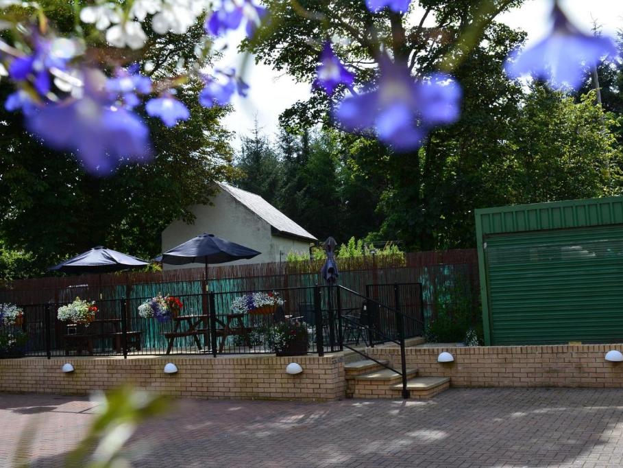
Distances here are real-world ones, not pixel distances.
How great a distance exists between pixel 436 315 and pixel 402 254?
168 cm

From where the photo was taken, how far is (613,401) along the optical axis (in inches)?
381

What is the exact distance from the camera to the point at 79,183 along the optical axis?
1053 inches

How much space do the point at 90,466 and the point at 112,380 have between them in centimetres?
1286

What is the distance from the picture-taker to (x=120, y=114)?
4.74ft

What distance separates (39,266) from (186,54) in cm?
2359

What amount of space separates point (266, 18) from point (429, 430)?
7.52m

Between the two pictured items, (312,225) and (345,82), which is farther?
(312,225)

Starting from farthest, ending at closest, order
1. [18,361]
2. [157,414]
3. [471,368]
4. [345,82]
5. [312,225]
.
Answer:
[312,225], [18,361], [471,368], [345,82], [157,414]

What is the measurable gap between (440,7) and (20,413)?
12.4 meters

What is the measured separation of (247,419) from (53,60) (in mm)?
8859

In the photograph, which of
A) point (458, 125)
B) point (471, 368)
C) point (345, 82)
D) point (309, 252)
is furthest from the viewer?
point (309, 252)

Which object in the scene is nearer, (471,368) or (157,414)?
(157,414)

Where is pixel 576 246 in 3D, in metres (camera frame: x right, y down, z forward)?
(4.48, 0.21, 12.29)

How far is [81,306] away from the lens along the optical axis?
45.9 ft

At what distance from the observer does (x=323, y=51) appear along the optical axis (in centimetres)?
195

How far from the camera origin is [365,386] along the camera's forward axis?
11239mm

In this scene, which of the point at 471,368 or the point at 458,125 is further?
the point at 458,125

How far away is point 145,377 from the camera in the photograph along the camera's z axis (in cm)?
1276

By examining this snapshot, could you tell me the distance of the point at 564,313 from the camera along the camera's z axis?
12.4m

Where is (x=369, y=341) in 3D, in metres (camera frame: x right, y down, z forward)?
(1.06, 1.95, 13.07)

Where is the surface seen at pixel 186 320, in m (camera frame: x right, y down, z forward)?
(-2.40, 1.66, 13.80)

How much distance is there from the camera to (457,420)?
9.05 m
